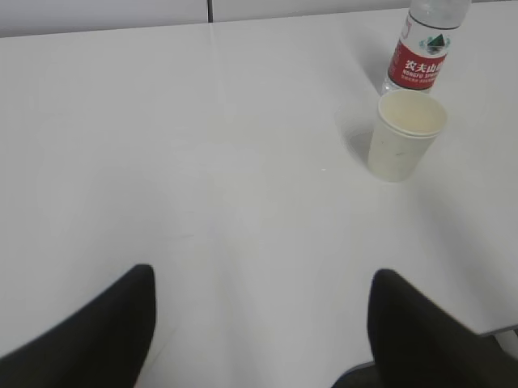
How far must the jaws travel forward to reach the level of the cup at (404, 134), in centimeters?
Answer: Approximately 28.7 cm.
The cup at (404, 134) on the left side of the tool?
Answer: No
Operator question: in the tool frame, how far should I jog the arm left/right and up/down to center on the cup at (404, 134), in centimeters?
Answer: 14.0 cm to the right / 2.7 cm down.
